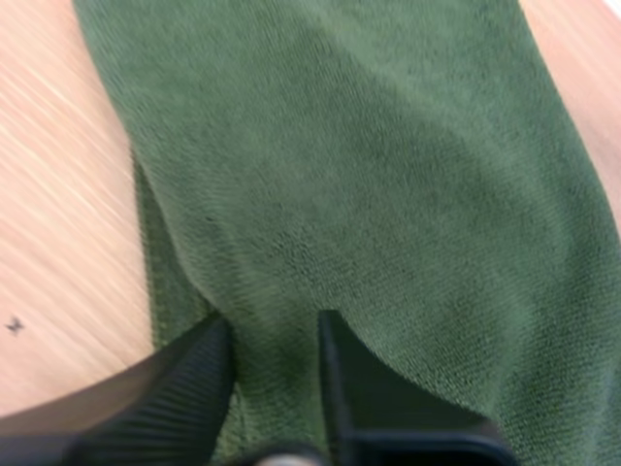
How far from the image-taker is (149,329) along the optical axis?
13.0cm

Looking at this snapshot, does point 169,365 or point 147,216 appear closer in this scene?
point 169,365

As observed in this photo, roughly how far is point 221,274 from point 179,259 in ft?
0.05

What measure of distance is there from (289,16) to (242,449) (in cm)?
15.8

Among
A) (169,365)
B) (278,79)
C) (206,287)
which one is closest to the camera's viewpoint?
(169,365)

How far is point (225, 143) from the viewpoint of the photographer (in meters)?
0.14

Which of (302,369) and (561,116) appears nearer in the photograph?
(302,369)

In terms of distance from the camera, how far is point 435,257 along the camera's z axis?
143mm

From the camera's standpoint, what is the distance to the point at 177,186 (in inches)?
5.01

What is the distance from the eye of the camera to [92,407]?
62 mm

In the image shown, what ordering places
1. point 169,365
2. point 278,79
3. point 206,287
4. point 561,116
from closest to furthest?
point 169,365 → point 206,287 → point 278,79 → point 561,116

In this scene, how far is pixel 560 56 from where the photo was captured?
210 millimetres

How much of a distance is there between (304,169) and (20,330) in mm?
108

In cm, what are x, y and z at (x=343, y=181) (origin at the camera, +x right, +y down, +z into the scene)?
(1.0, -1.9, 14.1)

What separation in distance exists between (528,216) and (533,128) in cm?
4.2

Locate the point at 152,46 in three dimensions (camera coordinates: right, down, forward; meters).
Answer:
(-0.060, -0.068, 0.137)

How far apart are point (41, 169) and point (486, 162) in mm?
167

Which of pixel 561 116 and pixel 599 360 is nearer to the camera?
pixel 599 360

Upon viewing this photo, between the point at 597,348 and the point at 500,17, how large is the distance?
0.15m

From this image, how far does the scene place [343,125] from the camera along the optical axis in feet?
0.47

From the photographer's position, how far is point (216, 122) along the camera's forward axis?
13.6 cm

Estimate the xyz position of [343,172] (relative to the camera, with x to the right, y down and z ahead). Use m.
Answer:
(0.010, -0.022, 0.142)

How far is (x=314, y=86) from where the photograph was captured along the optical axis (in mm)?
145
